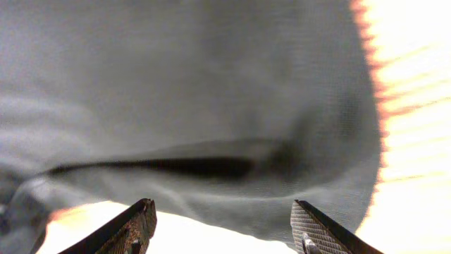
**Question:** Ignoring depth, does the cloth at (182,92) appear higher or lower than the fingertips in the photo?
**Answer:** Higher.

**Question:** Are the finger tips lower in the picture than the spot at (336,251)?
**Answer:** No.

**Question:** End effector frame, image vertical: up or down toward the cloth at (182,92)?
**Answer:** Up.

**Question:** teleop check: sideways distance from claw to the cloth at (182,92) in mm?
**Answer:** 20 mm left.

